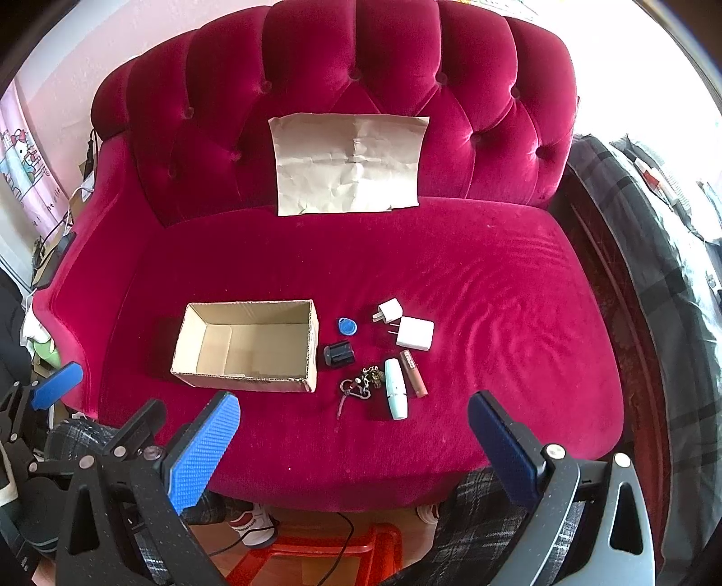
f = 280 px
Prompt: the depth at point (404, 269)?
Response: 47.4 centimeters

Prompt: Point (244, 466) or point (354, 244): which one is nearer the camera?
Response: Point (244, 466)

Prompt: From the viewpoint of this shot, is point (465, 121) under 80 centimeters away?
Response: Yes

Prompt: Compared with point (551, 419), is point (545, 305) farther from the camera?
Response: Yes

